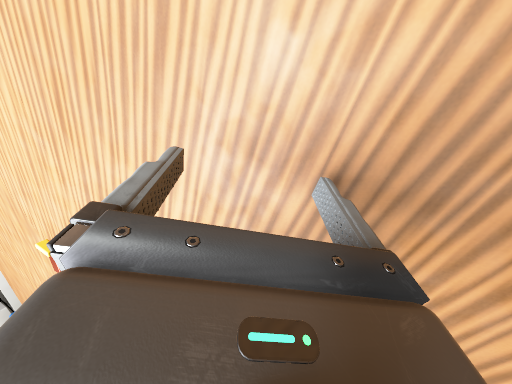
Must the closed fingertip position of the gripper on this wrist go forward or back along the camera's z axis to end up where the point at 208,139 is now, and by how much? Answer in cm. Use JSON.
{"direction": "forward", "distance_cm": 4.0}

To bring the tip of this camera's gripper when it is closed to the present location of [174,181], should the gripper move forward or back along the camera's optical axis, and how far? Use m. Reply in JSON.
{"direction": "back", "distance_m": 0.023}

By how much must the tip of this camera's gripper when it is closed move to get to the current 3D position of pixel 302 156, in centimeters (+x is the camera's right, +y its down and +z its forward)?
(4.3, -1.6, 1.0)

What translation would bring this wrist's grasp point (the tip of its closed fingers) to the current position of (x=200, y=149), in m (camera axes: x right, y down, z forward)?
(-0.059, -0.031, 0.049)

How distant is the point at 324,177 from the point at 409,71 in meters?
0.085

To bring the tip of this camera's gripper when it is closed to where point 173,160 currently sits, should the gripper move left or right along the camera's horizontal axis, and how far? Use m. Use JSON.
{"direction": "left", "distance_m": 0.052}

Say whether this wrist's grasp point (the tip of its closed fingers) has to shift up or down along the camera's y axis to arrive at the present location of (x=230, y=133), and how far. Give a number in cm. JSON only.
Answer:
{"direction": "up", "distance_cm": 4.2}

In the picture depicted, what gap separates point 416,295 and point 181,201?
0.238 meters

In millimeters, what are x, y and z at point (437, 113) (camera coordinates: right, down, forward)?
(118, -51, 120)

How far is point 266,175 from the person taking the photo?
0.598 ft

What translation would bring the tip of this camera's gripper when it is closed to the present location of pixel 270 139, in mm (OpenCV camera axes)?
(15, -33, 16)

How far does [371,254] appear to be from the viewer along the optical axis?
2.84 inches

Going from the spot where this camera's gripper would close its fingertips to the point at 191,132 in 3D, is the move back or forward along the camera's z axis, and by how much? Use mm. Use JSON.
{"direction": "forward", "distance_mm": 45}

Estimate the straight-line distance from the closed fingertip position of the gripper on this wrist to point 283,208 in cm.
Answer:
5.8

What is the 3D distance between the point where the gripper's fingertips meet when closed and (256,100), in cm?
6.5

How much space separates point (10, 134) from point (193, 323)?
22.83 inches

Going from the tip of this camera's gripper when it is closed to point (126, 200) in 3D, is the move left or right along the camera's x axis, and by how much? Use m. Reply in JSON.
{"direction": "left", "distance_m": 0.055}

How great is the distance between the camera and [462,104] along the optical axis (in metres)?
0.114

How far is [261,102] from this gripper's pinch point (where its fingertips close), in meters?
0.063

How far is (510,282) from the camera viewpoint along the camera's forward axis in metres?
0.139
